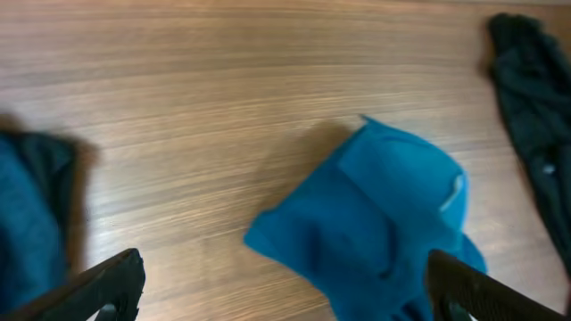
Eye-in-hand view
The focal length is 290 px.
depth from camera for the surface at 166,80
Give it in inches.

12.4 inches.

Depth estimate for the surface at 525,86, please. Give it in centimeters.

43.4 centimeters.

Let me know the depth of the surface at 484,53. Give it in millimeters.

456 millimeters.

